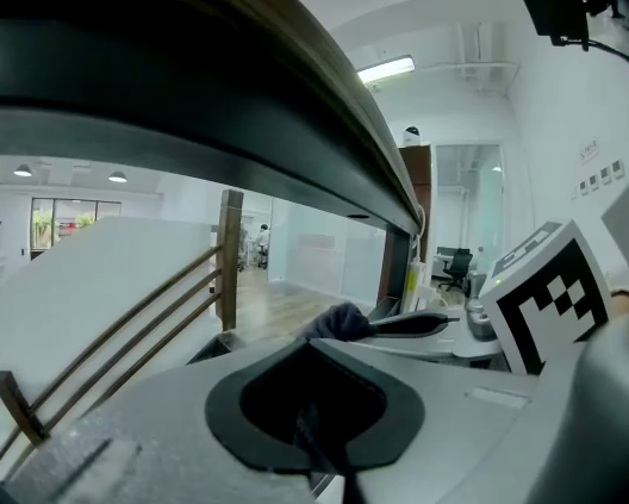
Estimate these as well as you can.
I'd like the distance from the camera to the spot at (396, 110). Give it in meters.

~2.15 meters

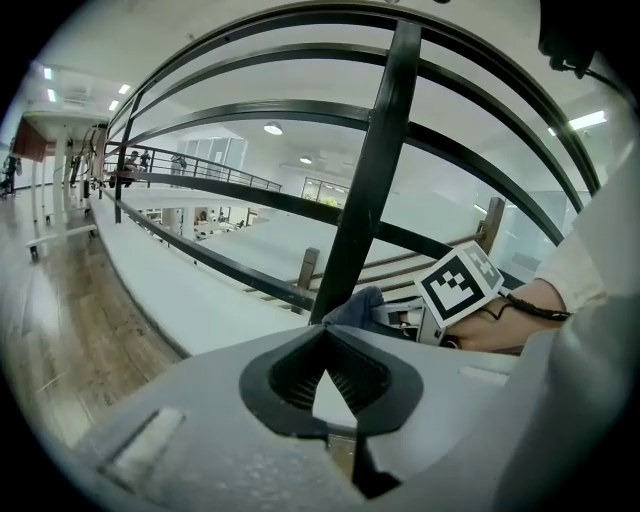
I'd like the distance from the camera to the spot at (236, 234). Give it in meters.

~1.99 meters

